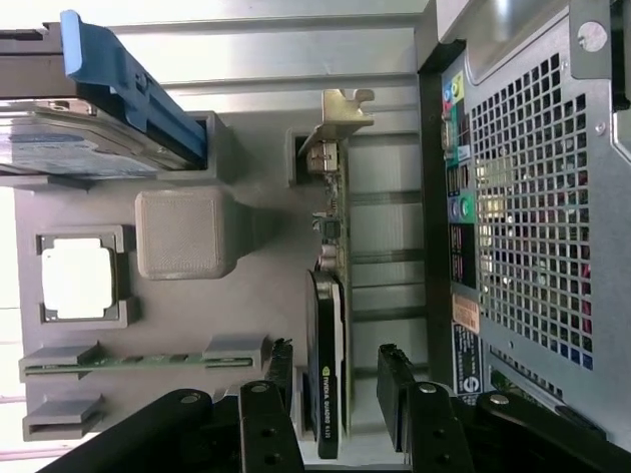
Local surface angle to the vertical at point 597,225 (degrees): 1
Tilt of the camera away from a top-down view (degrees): 2
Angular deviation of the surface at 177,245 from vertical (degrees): 87
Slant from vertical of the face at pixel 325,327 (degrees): 82
